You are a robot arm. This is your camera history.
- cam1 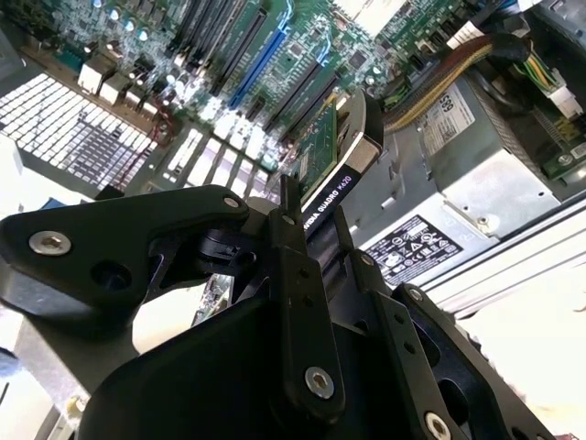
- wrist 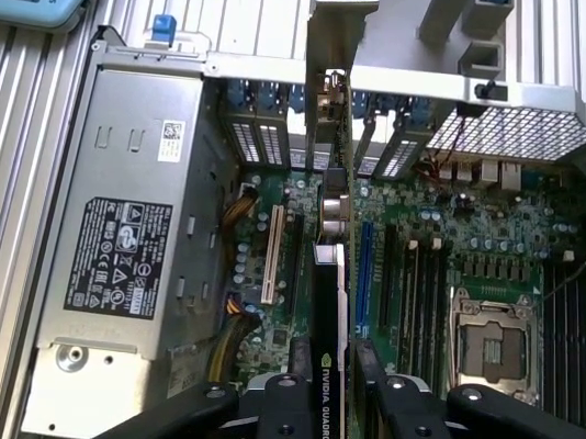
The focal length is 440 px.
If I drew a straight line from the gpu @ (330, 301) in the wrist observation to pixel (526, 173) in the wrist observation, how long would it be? 314 mm
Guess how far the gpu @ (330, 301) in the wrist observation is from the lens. 150 mm
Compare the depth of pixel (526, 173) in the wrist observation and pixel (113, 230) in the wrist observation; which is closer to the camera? Pixel (113, 230) in the wrist observation
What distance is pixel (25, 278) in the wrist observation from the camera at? 399 mm
